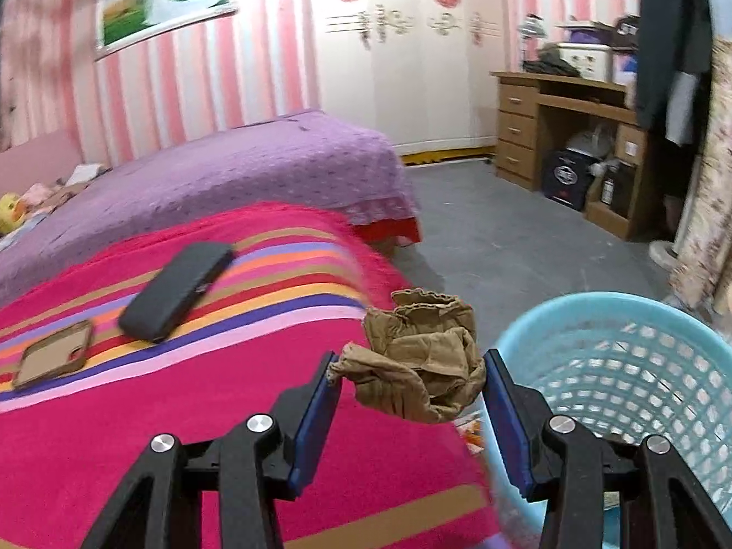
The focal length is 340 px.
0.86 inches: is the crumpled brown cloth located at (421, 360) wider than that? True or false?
true
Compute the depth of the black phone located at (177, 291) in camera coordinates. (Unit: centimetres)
28.2 centimetres
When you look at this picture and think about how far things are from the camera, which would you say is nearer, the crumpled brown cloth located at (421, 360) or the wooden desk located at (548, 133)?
the crumpled brown cloth
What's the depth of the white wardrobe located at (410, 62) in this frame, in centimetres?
214.0 centimetres
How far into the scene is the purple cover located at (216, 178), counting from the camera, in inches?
34.5 inches
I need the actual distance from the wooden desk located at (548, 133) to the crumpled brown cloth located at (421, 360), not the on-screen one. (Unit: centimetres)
207.5 centimetres
